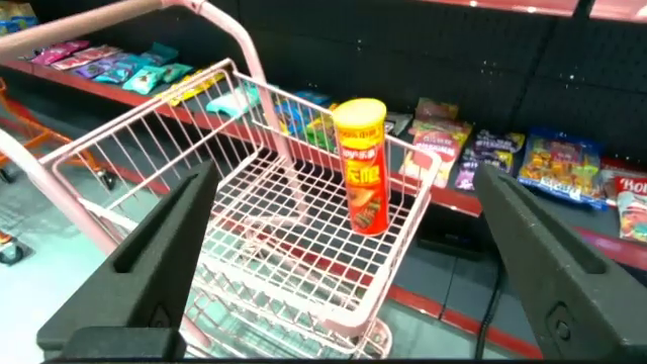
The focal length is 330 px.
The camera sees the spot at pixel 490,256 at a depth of 1.054 meters.
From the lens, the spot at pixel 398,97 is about 0.968 meters away.
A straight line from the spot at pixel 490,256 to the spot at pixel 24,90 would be 2.707 meters long.
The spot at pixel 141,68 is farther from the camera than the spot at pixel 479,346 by 0.300 meters.
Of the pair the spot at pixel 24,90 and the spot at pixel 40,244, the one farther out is the spot at pixel 24,90.
